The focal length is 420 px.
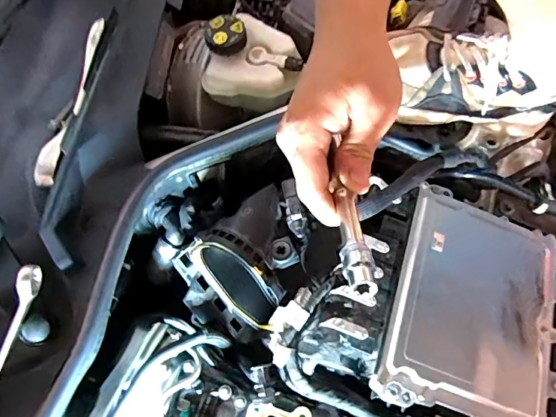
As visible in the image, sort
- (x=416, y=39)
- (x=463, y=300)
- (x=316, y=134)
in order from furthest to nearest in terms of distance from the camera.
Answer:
(x=416, y=39) → (x=463, y=300) → (x=316, y=134)

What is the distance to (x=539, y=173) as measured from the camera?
523mm

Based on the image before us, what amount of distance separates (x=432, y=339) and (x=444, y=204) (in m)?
0.152

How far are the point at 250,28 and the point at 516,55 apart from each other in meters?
0.301

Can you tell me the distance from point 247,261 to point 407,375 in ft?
0.594

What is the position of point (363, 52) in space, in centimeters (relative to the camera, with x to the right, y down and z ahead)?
(5.2, -9.5, 26.7)

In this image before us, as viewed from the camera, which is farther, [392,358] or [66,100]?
[66,100]

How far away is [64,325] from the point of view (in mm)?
395

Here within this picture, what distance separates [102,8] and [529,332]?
582 millimetres

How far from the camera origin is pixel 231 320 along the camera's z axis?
50.5cm

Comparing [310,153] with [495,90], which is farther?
[495,90]

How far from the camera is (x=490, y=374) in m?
0.393

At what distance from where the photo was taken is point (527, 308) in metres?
0.430

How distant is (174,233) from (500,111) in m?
0.385

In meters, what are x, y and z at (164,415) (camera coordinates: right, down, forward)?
(-0.124, 0.225, 0.445)

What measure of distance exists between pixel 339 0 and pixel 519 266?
0.347 m

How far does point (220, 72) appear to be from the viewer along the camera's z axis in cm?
52.2

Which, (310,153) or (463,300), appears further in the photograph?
(463,300)

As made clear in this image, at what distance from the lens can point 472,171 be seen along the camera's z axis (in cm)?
47.2

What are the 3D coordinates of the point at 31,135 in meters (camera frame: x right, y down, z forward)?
(-0.258, -0.076, 0.446)

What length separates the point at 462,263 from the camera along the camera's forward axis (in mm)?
439

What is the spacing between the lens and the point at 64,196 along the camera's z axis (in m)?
0.405

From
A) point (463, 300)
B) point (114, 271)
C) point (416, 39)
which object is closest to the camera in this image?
point (114, 271)
